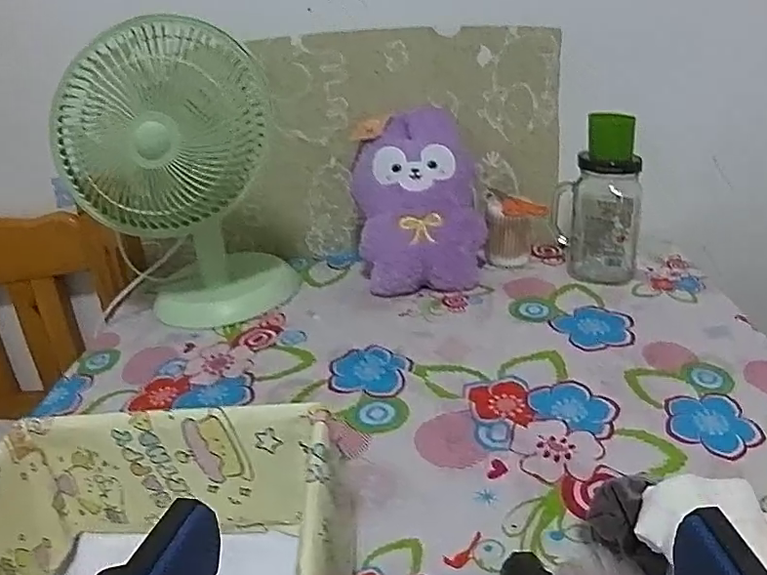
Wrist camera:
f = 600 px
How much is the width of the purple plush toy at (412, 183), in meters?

about 0.124 meters

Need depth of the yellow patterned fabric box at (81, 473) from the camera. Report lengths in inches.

about 11.9 inches

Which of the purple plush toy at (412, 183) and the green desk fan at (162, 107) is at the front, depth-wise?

the green desk fan

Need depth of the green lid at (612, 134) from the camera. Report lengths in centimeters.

about 58.7 centimeters

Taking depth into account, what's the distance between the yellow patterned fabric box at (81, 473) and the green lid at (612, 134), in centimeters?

about 56.6 centimeters

